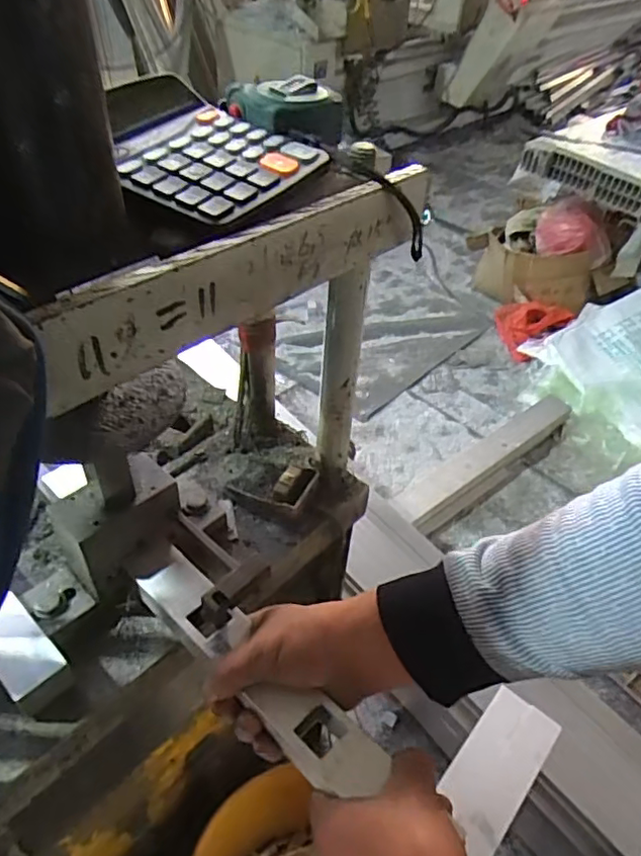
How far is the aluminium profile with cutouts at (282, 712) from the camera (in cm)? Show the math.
Opposite edges: (153, 574), (376, 795)
Real span ≈ 22.5 cm
Apparent span = √((376 − 153)² + (795 − 574)²) = 314 px
Focal length ≈ 600 px
Depth = focal length × real span / apparent span = 600 × 22.5 / 314 = 43.0 cm
